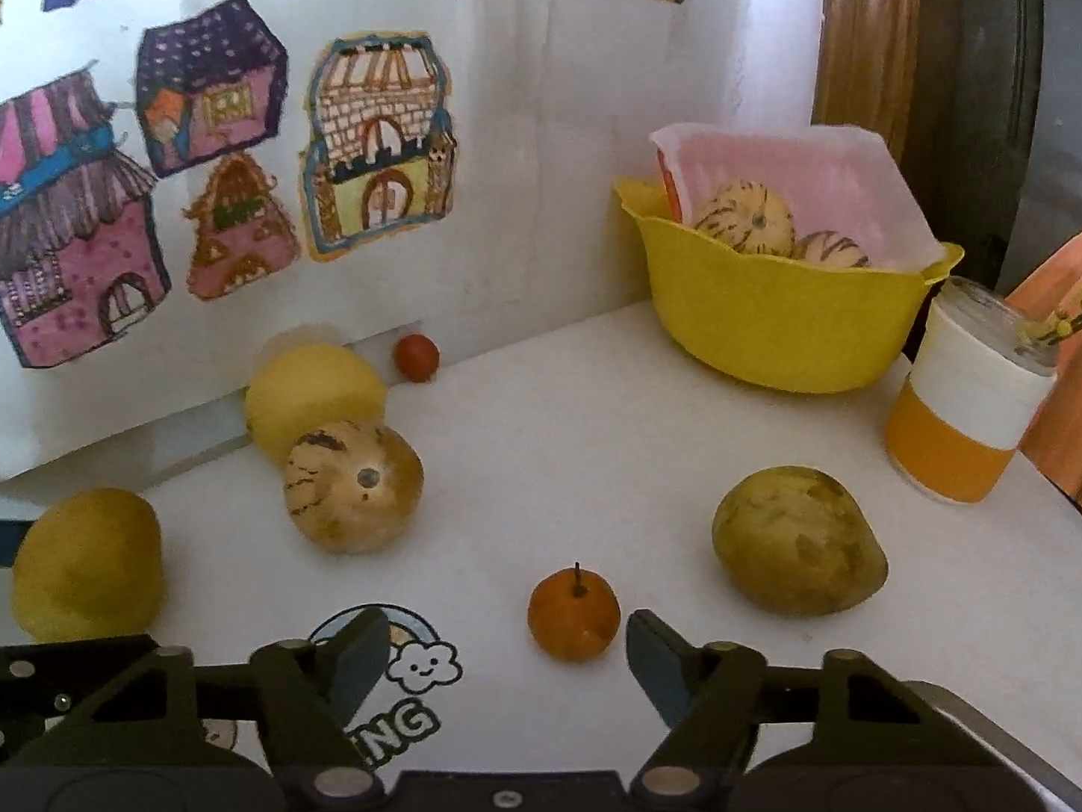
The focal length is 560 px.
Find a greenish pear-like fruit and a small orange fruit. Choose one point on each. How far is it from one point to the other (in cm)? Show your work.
Greenish pear-like fruit: pixel (797, 544), depth ≈ 16.0 cm
Small orange fruit: pixel (575, 615), depth ≈ 16.7 cm
Gap in the image plane ≈ 7.4 cm
Depth gap = 16.7 - 16.0 = 0.7 cm
Total distance = sqrt(gap in the image plane^2 + depth gap^2) = sqrt(7.4^2 + 0.7^2) = 7.4 cm
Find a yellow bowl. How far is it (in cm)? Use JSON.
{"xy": [771, 323], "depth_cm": 24.9}
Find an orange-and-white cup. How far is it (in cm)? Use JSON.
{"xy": [965, 413], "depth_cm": 20.6}
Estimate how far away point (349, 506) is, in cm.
18.3
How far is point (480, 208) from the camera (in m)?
0.264
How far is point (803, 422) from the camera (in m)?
0.282
